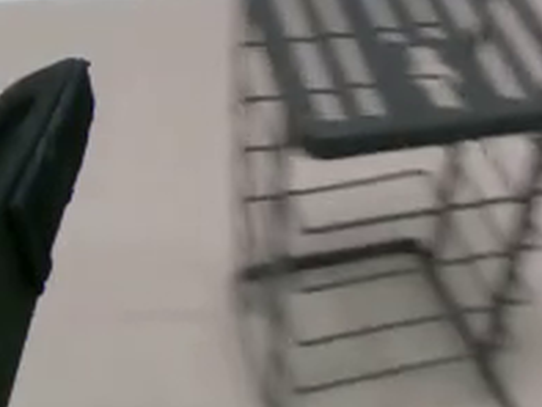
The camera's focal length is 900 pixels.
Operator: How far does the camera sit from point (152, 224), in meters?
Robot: about 0.56 metres
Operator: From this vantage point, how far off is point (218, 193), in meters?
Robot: about 0.59 metres
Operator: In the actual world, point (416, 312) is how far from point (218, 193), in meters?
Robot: about 0.16 metres
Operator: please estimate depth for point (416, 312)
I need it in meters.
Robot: about 0.50 metres
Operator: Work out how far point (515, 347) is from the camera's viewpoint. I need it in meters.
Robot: about 0.49 metres
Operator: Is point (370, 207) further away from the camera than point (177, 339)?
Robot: yes
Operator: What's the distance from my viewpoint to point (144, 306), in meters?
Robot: about 0.51 metres
